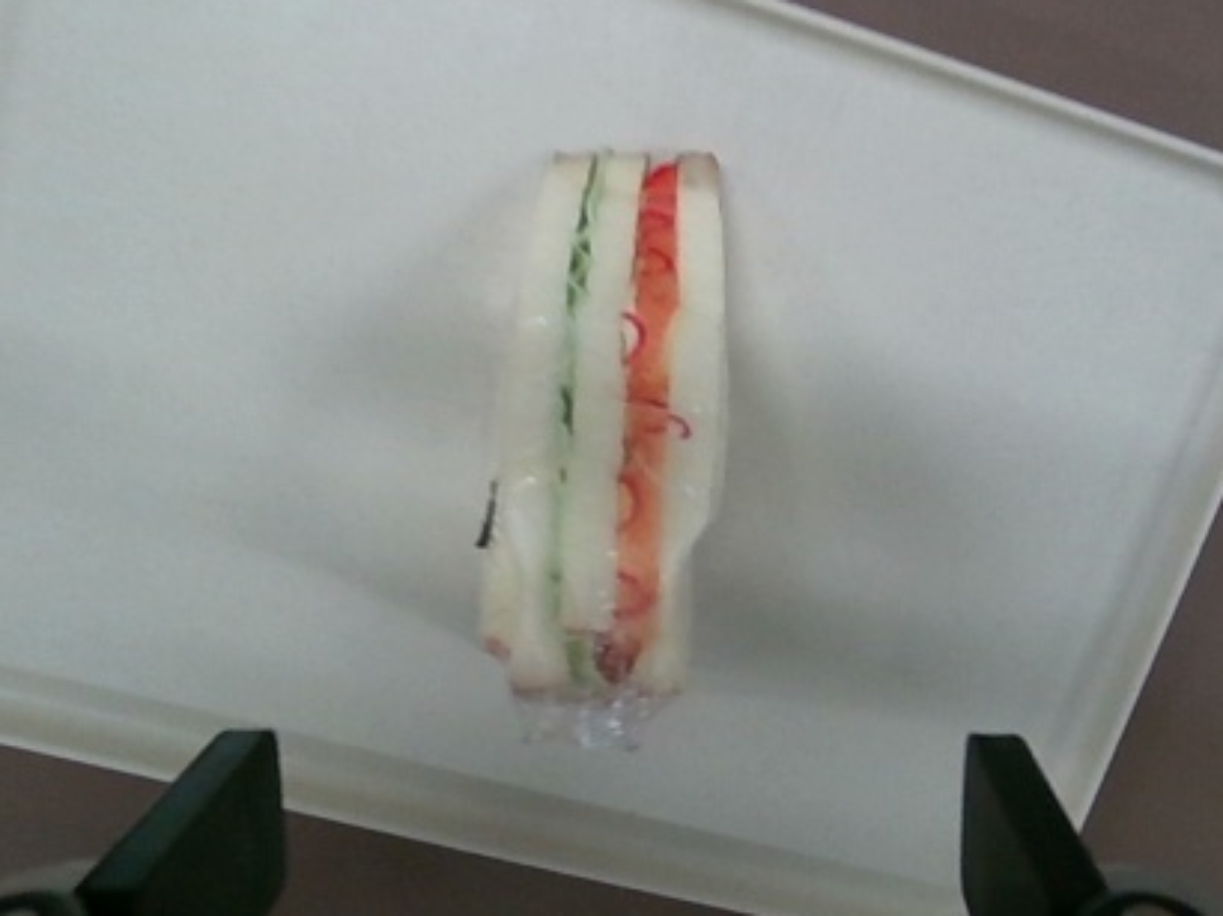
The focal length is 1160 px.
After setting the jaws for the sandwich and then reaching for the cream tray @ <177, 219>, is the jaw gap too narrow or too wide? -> too narrow
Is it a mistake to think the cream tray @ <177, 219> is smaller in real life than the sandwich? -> yes
